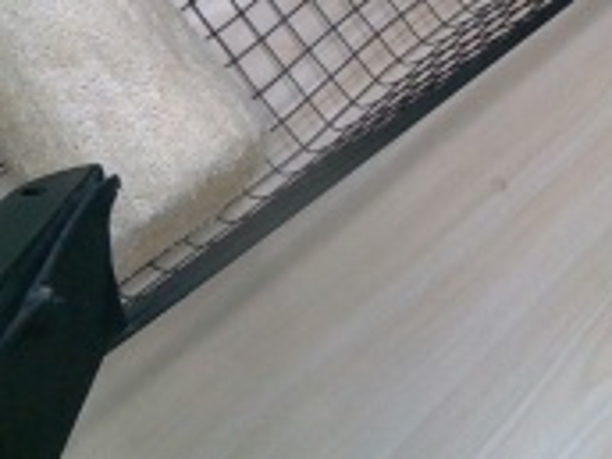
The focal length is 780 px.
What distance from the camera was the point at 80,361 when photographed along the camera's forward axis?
0.089 m

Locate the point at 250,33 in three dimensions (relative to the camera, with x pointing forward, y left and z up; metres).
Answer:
(0.266, 0.019, 0.069)

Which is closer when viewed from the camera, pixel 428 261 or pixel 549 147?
pixel 428 261

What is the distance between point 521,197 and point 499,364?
0.209ft

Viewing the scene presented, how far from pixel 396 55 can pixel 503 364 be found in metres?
0.120

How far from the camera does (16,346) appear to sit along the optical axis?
2.86 inches

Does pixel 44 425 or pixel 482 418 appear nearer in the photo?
pixel 44 425

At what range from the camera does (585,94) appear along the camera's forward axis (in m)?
0.316

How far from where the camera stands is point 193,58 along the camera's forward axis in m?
0.195

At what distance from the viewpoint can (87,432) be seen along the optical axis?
0.233 m

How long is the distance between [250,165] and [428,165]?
10.6 centimetres

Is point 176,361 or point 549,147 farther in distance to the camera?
point 549,147

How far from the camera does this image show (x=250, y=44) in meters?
0.265

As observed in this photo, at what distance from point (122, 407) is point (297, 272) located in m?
0.070

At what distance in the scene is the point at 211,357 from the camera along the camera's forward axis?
248 millimetres

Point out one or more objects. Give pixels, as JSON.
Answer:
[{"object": "wire basket", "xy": [542, 5]}]

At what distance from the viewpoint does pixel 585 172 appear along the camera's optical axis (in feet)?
1.020

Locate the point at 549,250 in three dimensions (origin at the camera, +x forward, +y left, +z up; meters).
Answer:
(0.300, -0.094, -0.008)
